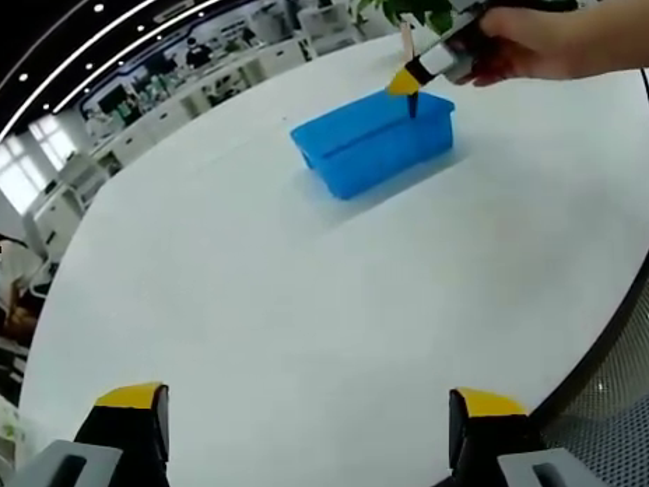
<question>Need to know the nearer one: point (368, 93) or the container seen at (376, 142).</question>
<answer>The container seen at (376, 142).</answer>
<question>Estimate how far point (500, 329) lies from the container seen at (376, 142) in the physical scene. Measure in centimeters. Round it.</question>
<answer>Approx. 20cm.</answer>
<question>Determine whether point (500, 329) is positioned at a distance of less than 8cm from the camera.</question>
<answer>Nope.</answer>
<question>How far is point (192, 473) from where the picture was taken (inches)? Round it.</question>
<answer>Approx. 6in.</answer>
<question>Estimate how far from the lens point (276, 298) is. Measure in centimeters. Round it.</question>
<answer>Approx. 24cm.</answer>
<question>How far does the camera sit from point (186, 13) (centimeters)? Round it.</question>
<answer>Approx. 360cm.</answer>
